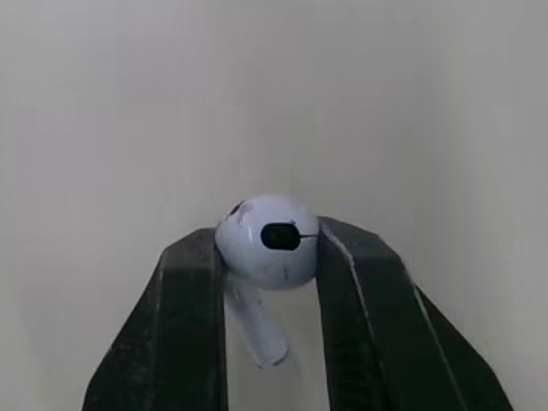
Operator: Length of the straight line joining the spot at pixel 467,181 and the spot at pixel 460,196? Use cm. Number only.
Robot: 0.4
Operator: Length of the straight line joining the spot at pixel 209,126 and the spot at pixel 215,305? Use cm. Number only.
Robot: 7.3
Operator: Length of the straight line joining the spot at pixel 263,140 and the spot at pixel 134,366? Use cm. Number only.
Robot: 8.1
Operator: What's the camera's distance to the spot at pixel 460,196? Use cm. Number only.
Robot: 15.0
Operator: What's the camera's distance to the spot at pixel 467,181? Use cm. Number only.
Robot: 15.0
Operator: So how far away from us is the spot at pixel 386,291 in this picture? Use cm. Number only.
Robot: 7.6
